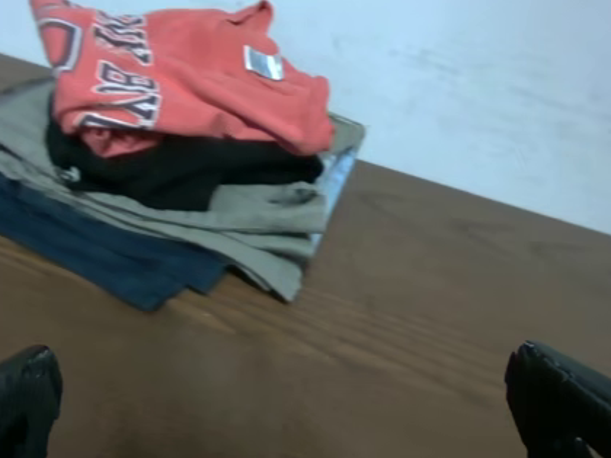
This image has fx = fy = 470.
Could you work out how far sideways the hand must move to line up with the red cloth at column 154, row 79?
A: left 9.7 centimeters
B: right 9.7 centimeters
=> A
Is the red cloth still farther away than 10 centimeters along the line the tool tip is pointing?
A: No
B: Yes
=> B
